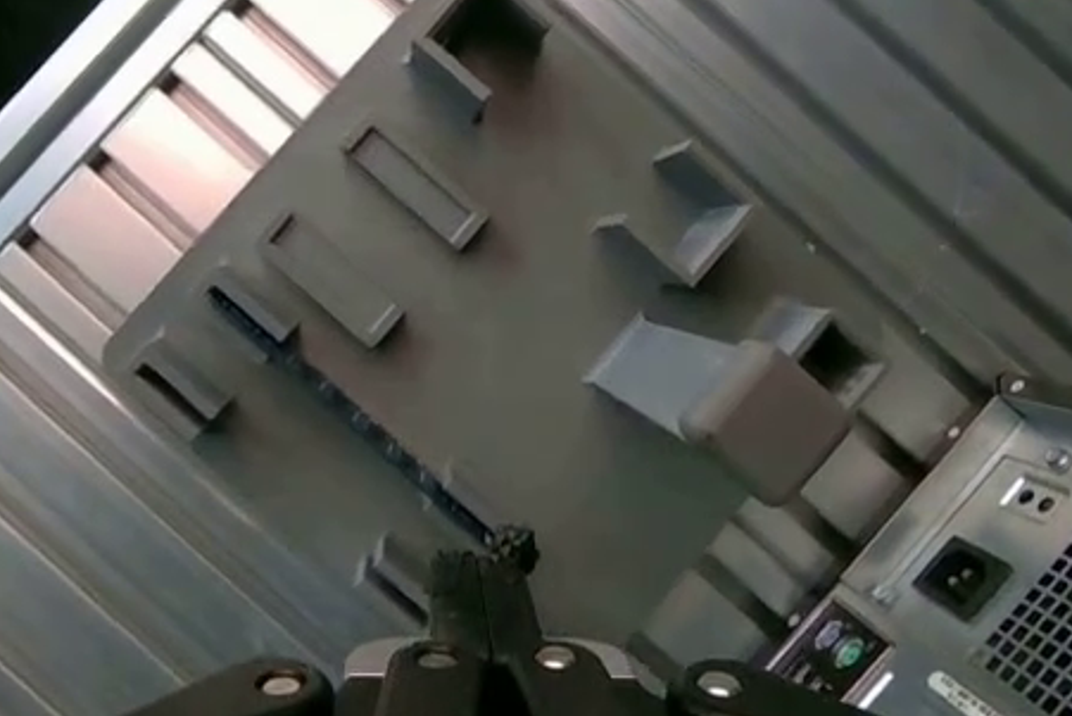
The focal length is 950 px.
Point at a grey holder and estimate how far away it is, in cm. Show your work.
Pixel: (740, 398)
Opposite edges: (690, 444), (758, 344)
Size in pixels = √((758 - 690)² + (444 - 344)²) = 121 px
Actual size ≈ 2.8 cm
Depth = focal length · actual size / size in pixels = 950 · 2.8 / 121 = 22.0 cm
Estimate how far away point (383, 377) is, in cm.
34.9
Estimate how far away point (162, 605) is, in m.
0.35
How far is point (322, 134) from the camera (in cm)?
35.2
